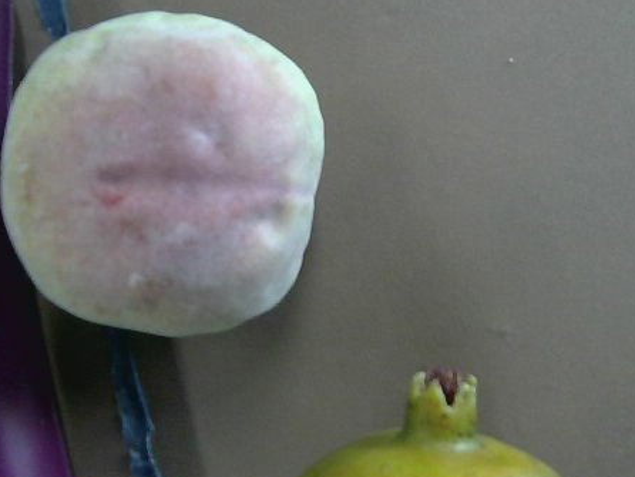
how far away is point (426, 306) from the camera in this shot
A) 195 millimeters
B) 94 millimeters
A
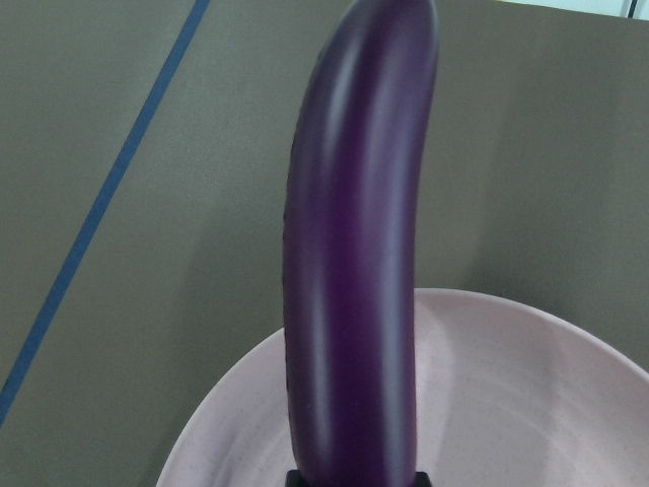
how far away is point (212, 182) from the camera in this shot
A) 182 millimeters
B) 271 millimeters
B
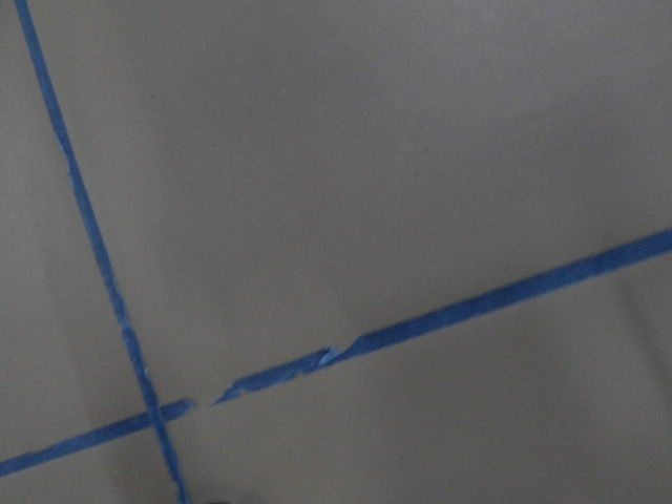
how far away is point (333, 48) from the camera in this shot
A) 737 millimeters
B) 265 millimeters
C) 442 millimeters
B
